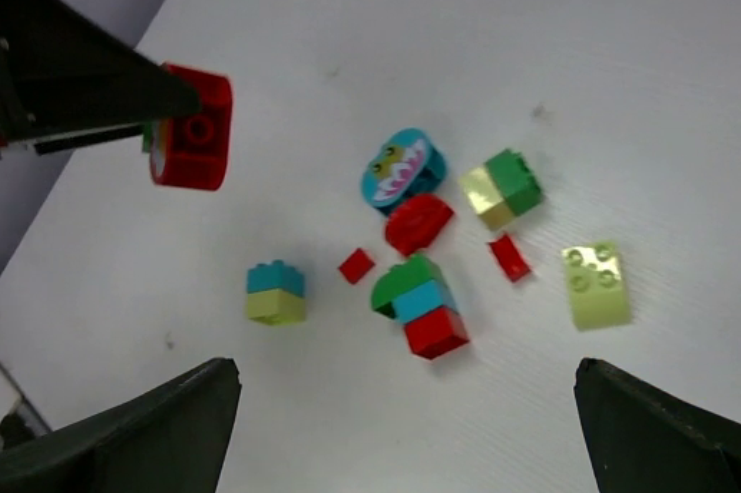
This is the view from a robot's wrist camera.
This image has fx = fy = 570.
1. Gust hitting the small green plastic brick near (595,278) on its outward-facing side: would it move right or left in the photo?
Left.
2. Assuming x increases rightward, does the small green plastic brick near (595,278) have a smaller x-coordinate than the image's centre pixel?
No.
